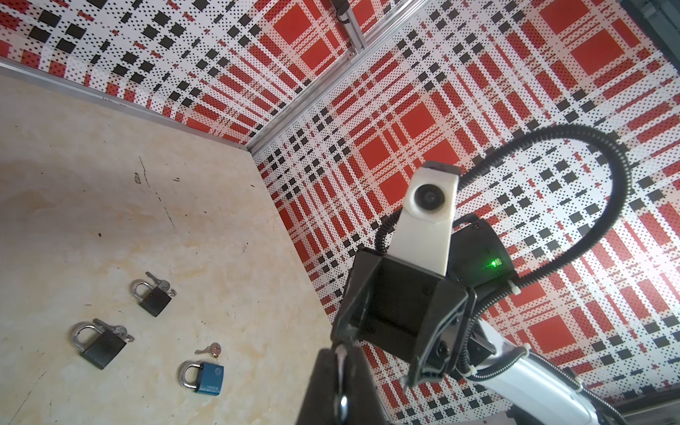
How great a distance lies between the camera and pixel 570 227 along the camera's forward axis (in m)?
0.592

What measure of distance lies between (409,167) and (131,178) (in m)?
0.619

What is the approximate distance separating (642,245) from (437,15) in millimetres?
689

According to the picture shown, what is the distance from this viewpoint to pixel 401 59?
0.725m

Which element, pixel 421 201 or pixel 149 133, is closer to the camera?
pixel 421 201

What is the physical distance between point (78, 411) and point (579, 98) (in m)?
0.974

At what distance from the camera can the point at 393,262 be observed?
0.203m

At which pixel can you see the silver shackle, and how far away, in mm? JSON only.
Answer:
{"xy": [341, 405], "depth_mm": 68}

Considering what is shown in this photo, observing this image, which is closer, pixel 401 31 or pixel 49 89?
pixel 49 89

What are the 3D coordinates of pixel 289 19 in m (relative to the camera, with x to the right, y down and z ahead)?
(-0.113, -0.399, 0.579)

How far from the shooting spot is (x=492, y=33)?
64.7 centimetres

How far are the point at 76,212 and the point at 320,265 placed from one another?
57.3cm

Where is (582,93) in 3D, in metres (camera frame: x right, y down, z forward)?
(0.544, -0.248, 0.584)

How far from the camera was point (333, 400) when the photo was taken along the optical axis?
6.8 cm

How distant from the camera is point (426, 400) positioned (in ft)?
2.310

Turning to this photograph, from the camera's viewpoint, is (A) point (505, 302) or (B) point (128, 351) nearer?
(B) point (128, 351)

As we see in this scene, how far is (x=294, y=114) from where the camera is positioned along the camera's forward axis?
829mm

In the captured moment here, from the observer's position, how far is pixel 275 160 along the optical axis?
0.874 meters
